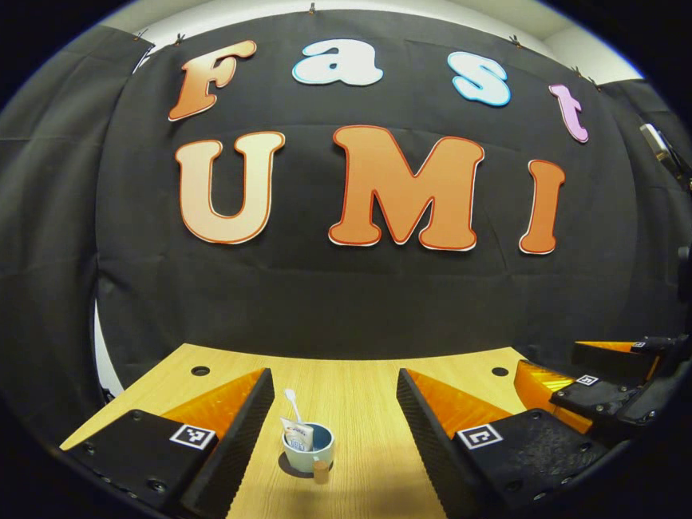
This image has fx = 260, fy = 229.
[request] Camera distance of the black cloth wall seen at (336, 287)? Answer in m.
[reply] Around 0.68 metres.
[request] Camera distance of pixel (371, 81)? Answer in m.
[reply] Around 0.56 metres.
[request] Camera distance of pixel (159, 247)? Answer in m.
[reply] Around 0.66 metres.
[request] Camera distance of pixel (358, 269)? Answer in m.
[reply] Around 0.66 metres.
